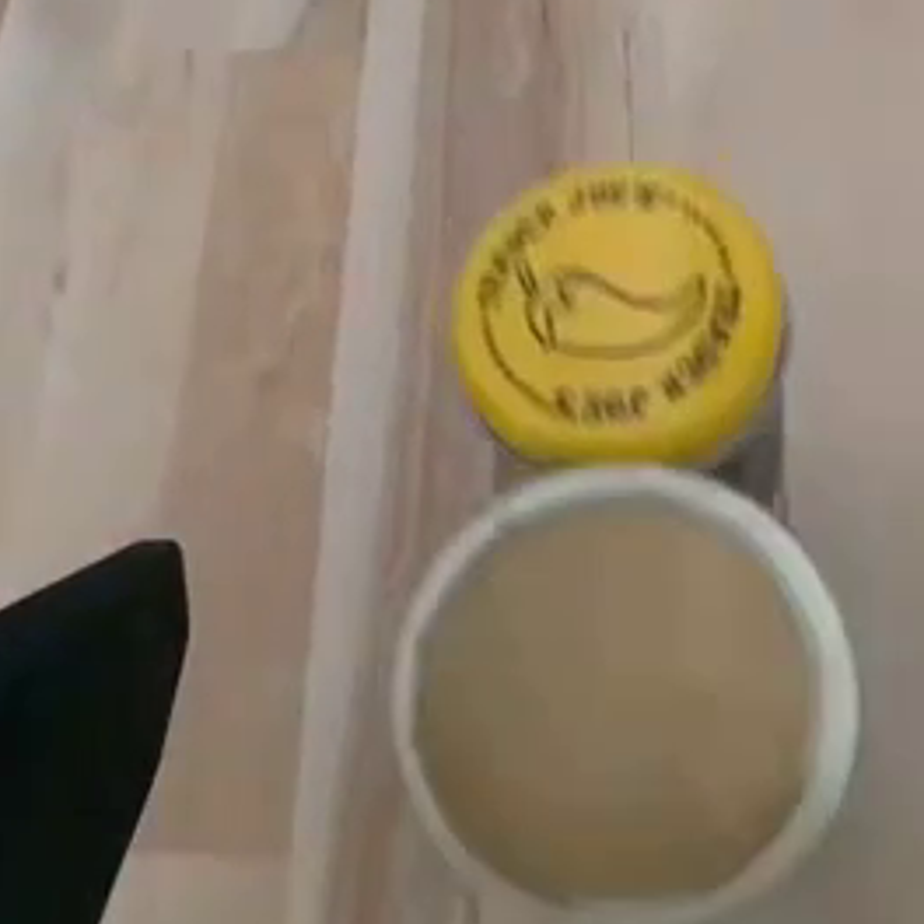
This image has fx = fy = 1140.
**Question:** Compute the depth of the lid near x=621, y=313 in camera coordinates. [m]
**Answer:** About 0.160 metres.

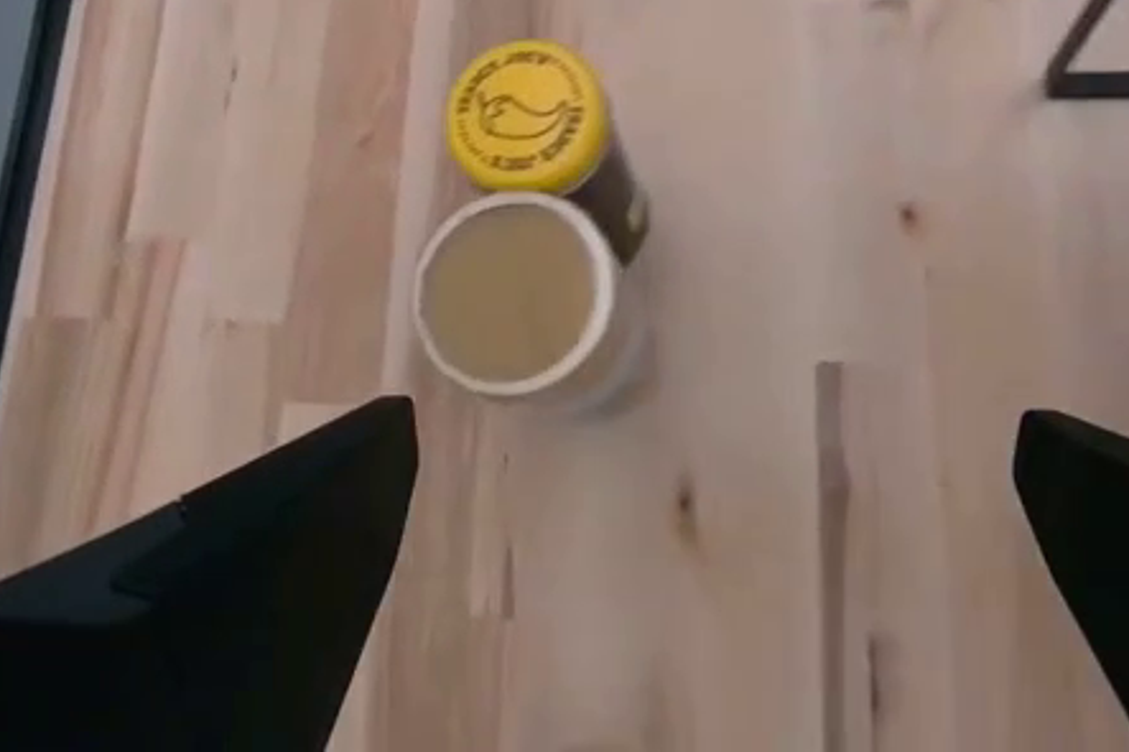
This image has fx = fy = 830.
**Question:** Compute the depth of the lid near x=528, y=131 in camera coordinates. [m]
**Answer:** About 0.240 metres.

